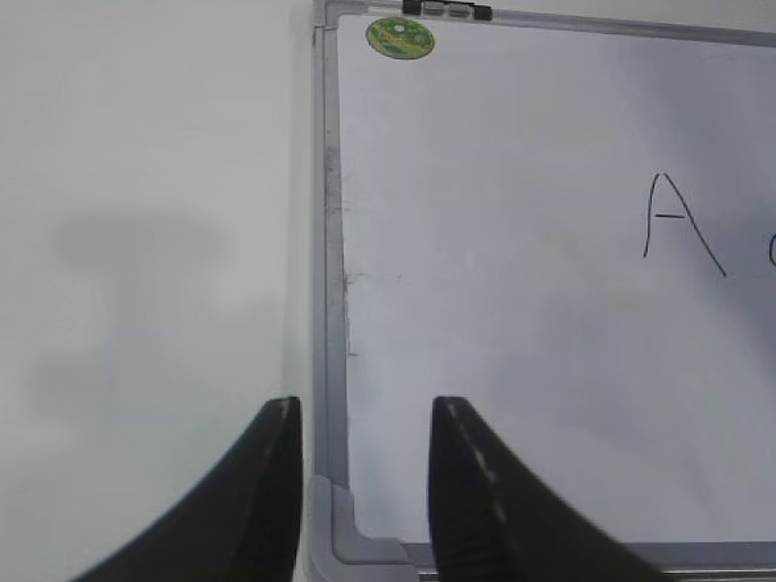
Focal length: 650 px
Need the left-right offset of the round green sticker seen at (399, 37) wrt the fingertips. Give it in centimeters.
right by 2.8 cm
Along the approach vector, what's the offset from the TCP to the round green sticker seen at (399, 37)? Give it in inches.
approx. 16.0 in
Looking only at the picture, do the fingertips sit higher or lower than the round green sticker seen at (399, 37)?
lower
